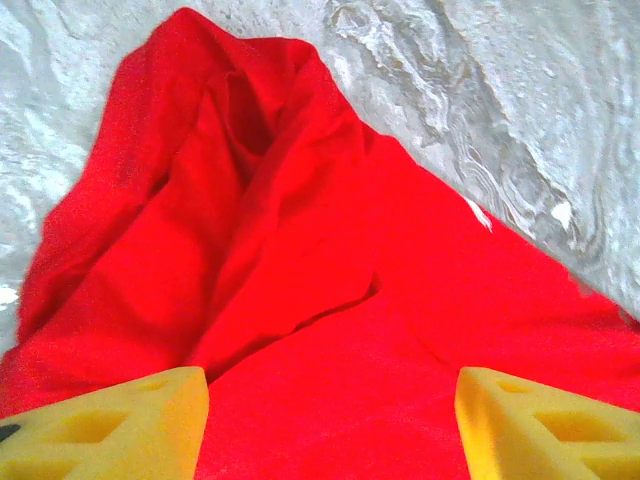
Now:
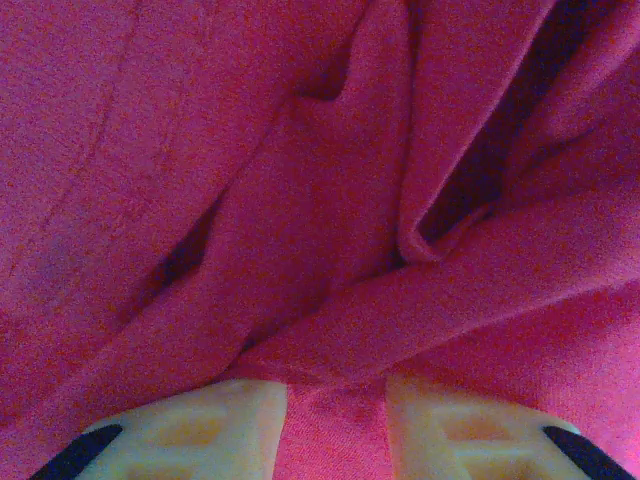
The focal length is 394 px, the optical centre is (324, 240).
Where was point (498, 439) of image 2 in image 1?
on the gripper
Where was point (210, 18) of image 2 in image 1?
out of view
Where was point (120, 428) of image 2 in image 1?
on the gripper
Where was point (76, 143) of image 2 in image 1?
out of view
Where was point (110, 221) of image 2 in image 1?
out of view
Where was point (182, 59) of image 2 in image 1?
out of view
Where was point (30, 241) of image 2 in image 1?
out of view
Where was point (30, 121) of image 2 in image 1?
out of view
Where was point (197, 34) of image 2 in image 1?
out of view
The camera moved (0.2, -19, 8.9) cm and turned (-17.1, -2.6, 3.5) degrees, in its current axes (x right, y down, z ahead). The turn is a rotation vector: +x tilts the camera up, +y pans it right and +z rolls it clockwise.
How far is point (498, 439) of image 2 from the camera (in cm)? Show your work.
Same point in image 1: it moves with the camera, so can't triangulate
Estimated depth ≈ 6.2 cm
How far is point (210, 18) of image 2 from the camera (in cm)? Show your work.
Same point in image 1: out of view, so can't triangulate
Estimated depth ≈ 6.3 cm
